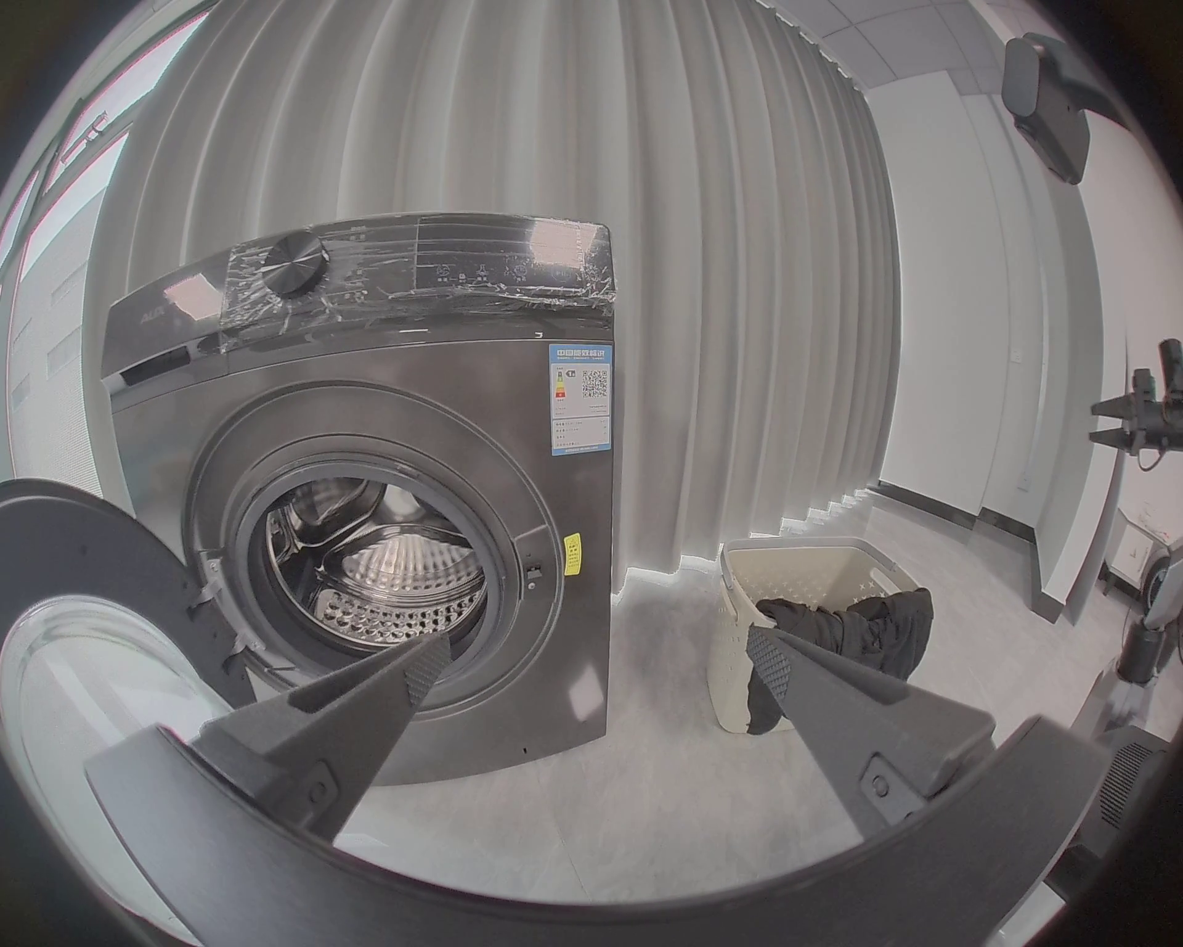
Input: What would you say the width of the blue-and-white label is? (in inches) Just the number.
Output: 2.4
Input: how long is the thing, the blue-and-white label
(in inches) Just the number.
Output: 4.3
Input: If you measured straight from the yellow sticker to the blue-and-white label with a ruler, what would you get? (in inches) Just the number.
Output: 6.9
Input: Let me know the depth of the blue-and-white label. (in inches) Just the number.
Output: 12.3
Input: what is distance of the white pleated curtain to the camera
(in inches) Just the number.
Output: 32.8
